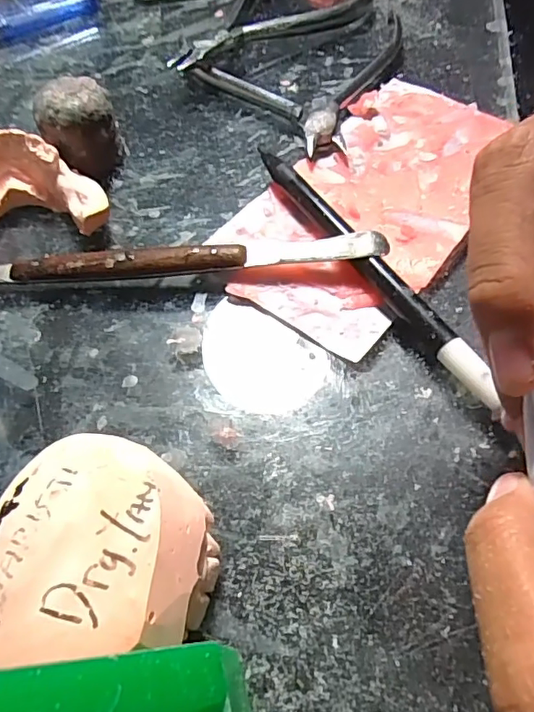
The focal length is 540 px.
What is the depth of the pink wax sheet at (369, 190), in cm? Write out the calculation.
Endpoints: (473, 106), (271, 315)
True size ≈ 11.5 cm
Apparent size = √((473 − 271)² + (315 − 106)²) = 291 px
Depth = focal length × true size ÷ apparent size = 540 × 11.5 ÷ 291 = 21.3 cm
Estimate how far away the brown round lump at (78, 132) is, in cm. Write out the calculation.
Endpoints: (84, 75), (84, 176)
True size ≈ 4.1 cm
Apparent size = 176 − 75 = 101 px
Depth = focal length × true size ÷ apparent size = 540 × 4.1 ÷ 101 = 21.9 cm
